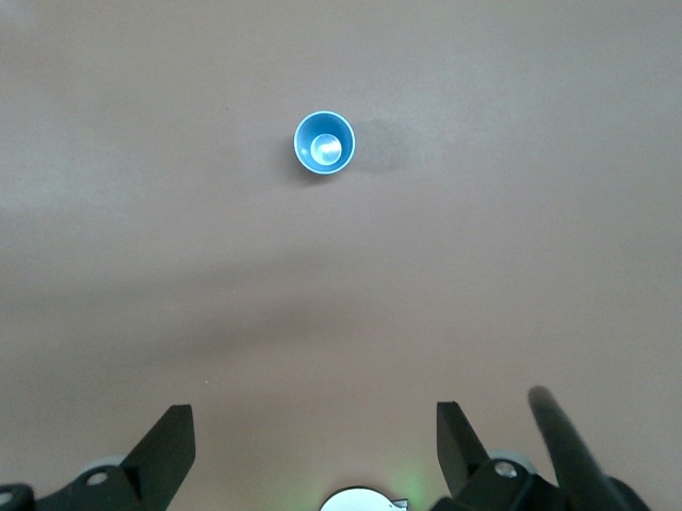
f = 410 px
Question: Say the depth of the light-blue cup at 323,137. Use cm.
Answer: 60.8 centimeters

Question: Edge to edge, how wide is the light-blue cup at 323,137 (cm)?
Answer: 8.3 centimeters

